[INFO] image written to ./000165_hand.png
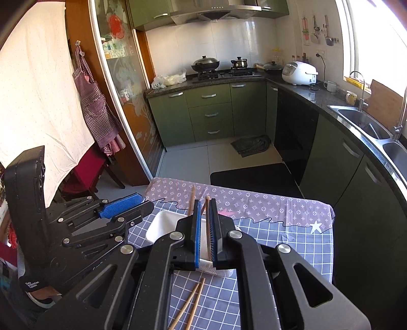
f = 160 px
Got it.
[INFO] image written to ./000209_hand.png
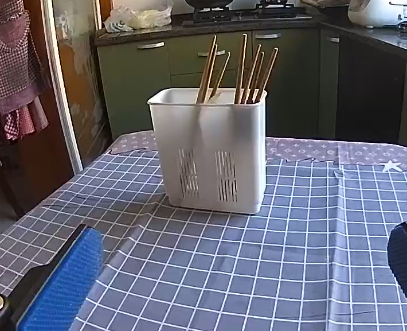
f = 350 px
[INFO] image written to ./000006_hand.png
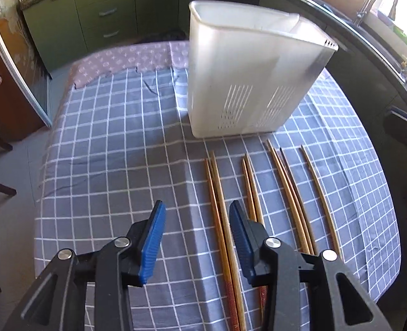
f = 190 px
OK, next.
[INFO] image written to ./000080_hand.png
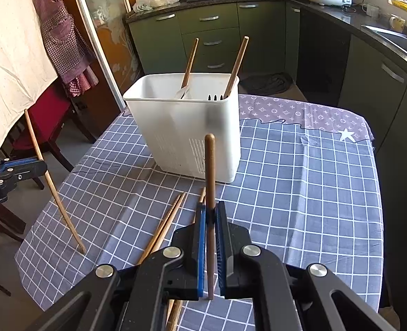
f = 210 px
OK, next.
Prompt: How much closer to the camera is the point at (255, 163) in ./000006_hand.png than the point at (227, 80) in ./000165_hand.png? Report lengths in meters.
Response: 1.142 m

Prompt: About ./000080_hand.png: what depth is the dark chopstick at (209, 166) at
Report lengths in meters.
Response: 0.126 m

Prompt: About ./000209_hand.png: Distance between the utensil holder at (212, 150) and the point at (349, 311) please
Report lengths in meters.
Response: 0.249 m

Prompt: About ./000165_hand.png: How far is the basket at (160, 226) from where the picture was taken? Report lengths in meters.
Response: 0.256 m

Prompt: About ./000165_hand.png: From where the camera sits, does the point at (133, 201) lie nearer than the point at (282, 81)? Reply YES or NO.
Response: YES

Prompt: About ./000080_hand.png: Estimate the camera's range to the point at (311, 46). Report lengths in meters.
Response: 1.114 m

